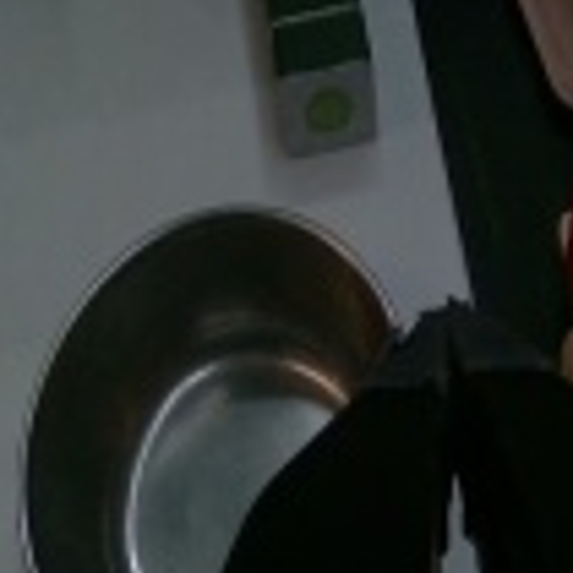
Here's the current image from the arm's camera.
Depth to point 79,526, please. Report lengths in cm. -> Depth: 26.9 centimeters.
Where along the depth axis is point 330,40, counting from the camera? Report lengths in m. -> It's about 0.312 meters away.
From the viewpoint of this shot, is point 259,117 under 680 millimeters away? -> Yes
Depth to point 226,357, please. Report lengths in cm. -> Roughly 30.2 centimeters from the viewpoint.
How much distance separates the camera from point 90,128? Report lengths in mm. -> About 356 millimeters from the camera.
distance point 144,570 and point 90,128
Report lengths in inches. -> Estimated: 5.6 inches.
